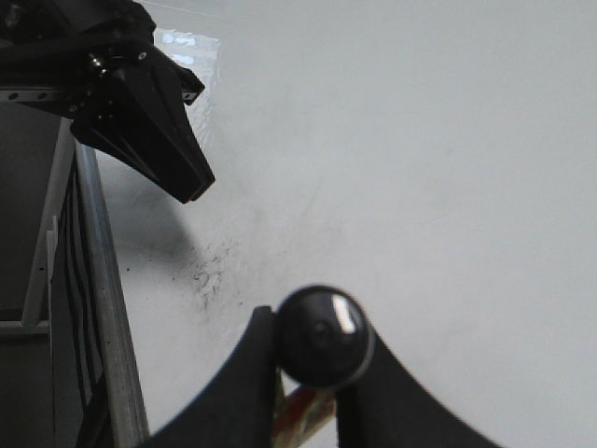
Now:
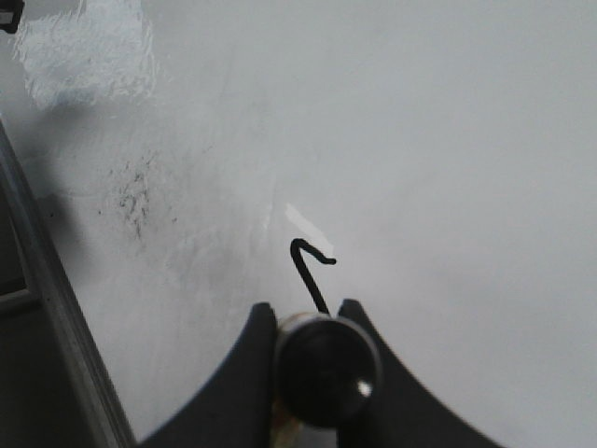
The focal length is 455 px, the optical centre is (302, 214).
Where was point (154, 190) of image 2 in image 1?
[228, 274]
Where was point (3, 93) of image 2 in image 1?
[107, 157]
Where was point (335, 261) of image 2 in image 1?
hidden
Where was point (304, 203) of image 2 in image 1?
hidden
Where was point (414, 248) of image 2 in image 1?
[447, 381]
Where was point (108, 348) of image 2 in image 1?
[153, 401]
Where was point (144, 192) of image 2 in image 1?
[218, 273]
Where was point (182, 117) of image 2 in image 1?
[266, 221]
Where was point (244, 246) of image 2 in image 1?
hidden
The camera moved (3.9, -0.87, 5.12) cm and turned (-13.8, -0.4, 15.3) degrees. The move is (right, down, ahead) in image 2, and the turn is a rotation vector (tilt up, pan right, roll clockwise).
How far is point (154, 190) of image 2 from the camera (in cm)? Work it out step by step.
In image 1: (228, 274)
Lens distortion: small
With the camera's turn undone = (228, 274) rotated by (13.8, 0.4, -15.3) degrees = (236, 182)
Parallax in x = 236 − 154 = 82 px
Pixels from centre = 236 − 302 = -66 px
Depth = (focal length × move right − pixels from centre × move ahead) ÷ parallax = (455 × 3.9 − (-66) × 5.12) ÷ 82 = (1774.5 − (-337.92)) ÷ 82 = 2112.42 ÷ 82 = 25.8 cm
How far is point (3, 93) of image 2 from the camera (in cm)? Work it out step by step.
In image 1: (107, 157)
Lens distortion: small
With the camera's turn undone = (107, 157) rotated by (13.8, 0.4, -15.3) degrees = (78, 99)
Parallax in x = 78 − 3 = 75 px
Pixels from centre = 78 − 302 = -224 px
Depth = (focal length × move right − pixels from centre × move ahead) ÷ parallax = (455 × 3.9 − (-224) × 5.12) ÷ 75 = (1774.5 − (-1146.88)) ÷ 75 = 2921.38 ÷ 75 = 39.0 cm
